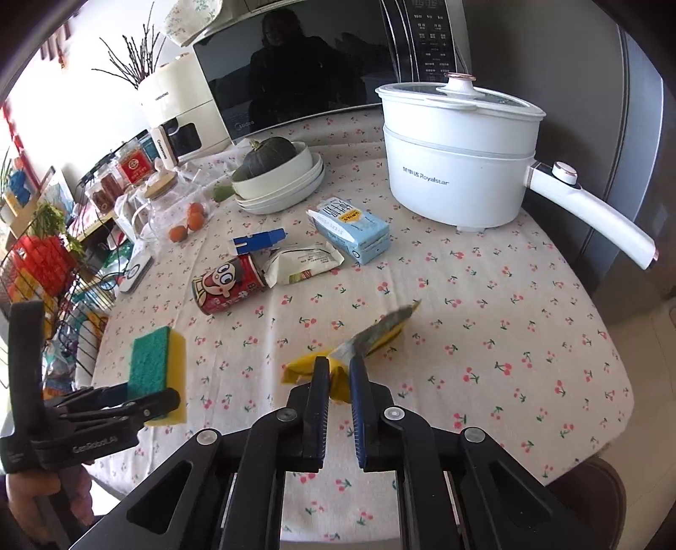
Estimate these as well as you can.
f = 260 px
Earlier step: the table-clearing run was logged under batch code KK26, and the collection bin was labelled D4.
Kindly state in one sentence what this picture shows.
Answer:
The picture shows black robotic grippers working over a cluttered household table with kitchen items and packaging on it.
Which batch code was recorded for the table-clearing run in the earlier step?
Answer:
Batch code KK26.
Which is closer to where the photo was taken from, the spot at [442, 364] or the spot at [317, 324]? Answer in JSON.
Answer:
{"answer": "spot at [442, 364]"}
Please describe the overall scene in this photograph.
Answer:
A table covered with a patterned cloth holds a white electric pot, a stack of bowls, a red can, a small blue and white carton and several wrappers. A black microwave and other household items stand towards the back. Black gripper jaws extend in from the bottom edge, and another gripper, held by a hand at the left, grasps a green and yellow sponge.
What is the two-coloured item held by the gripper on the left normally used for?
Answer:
It appears to be a sponge, which is normally used for scrubbing and cleaning dishes or surfaces.
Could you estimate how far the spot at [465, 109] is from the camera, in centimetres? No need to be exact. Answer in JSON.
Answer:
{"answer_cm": 18}
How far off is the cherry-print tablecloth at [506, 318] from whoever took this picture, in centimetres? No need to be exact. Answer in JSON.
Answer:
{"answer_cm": 23}
